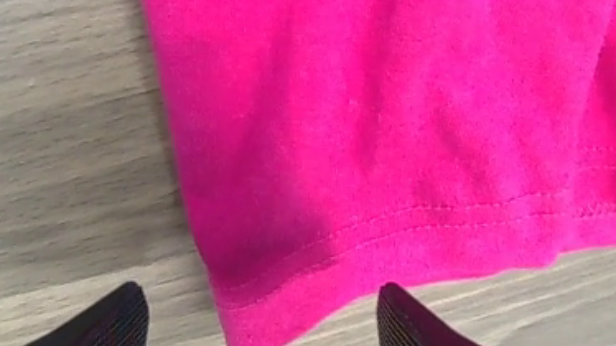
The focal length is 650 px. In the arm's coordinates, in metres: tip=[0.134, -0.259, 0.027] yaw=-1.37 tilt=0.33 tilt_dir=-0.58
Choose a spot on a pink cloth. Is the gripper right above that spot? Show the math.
Pink cloth: at (465, 45)
Going straight down, the gripper lands at: (252, 267)
Error right in the image ≈ 0.047 m
Error up in the image ≈ 0.051 m
Image right, in the arm's axes = (cos(yaw), sin(yaw)) = (cos(-1.37), sin(-1.37)) = (0.199, -0.980)
Image up, in the arm's axes = (-sin(yaw), cos(yaw)) = (0.980, 0.199)
Move = error right · image right + error up · image up = 0.047 · (0.199, -0.980) + 0.051 · (0.980, 0.199) = (0.059, -0.036) m
Target = tip + move = (0.134, -0.259) + (0.059, -0.036) = (0.193, -0.295) m
Distance to move = √(0.059² + (-0.036)²) = 0.069 m
Lined up (within 0.02 m)? 0.069 ≥ 0.02, so no
